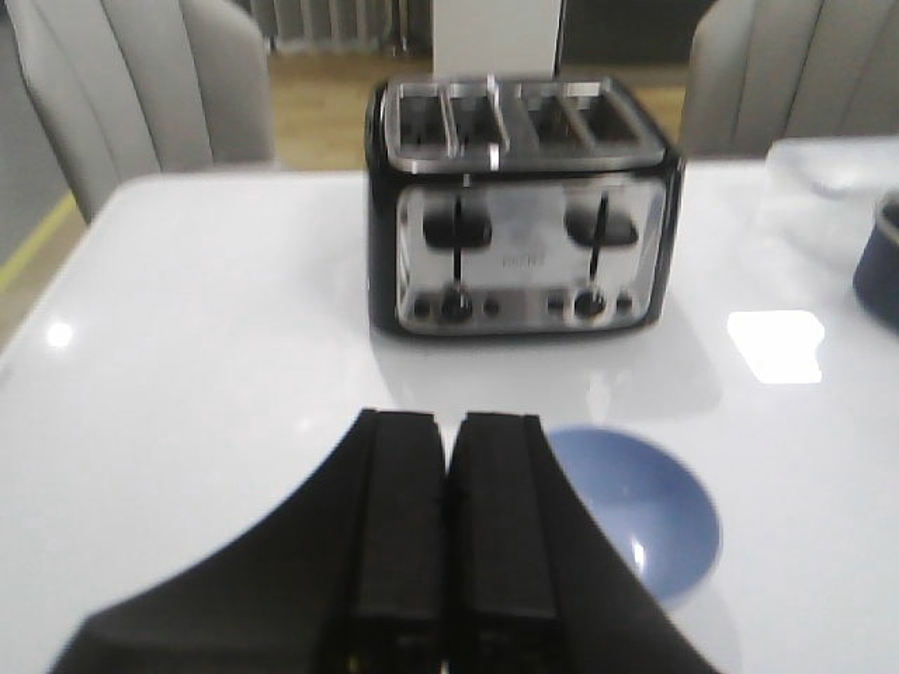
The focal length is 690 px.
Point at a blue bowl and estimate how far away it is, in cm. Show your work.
Location: (644, 499)
Edge pixels: (591, 426), (703, 576)
Size in the image = sqrt((703 - 591)^2 + (576 - 426)^2) = 187 px
Physical size ≈ 11.3 cm
Distance = focal length * physical size / size in the image = 690 * 11.3 / 187 = 41.7 cm
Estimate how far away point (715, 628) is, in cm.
41.1
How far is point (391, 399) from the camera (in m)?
0.56
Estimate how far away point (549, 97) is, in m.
0.65
